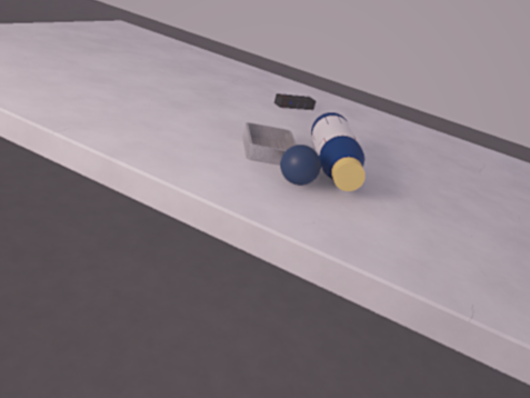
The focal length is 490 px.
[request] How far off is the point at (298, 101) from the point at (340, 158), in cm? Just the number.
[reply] 25.3
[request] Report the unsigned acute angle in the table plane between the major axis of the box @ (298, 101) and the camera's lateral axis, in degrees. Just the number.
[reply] 28
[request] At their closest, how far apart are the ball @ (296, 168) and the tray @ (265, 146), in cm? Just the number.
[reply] 1.7
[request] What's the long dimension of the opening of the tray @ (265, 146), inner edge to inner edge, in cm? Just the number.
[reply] 6.4
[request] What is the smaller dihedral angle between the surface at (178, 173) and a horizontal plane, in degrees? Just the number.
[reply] 0
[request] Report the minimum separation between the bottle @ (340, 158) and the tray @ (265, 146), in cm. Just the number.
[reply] 2.0
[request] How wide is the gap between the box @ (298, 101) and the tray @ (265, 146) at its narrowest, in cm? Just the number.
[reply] 13.8
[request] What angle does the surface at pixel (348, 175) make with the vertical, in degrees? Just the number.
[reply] 0
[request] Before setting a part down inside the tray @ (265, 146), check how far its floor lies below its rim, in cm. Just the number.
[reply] 1.4
